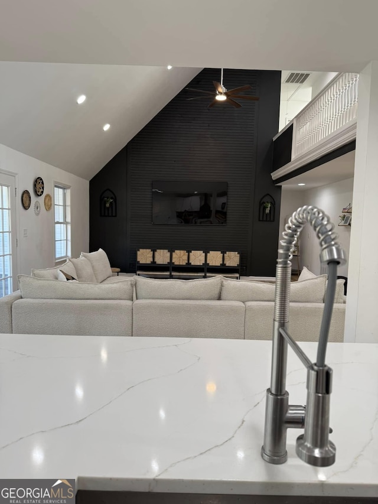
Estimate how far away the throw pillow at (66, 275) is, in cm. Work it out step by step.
Endpoints: (58, 270), (76, 280)
Physical span ≈ 19.7 cm
Span in the image = sqrt((76 - 58)^2 + (280 - 270)^2) = 21 px
Focal length ≈ 360 px
Depth = focal length * physical span / span in the image = 360 * 19.7 / 21 = 337.7 cm
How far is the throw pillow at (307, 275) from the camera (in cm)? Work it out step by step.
Endpoints: (298, 276), (316, 276)
Physical span ≈ 18.7 cm
Span in the image = 316 - 298 = 18 px
Depth = focal length * physical span / span in the image = 360 * 18.7 / 18 = 374.0 cm
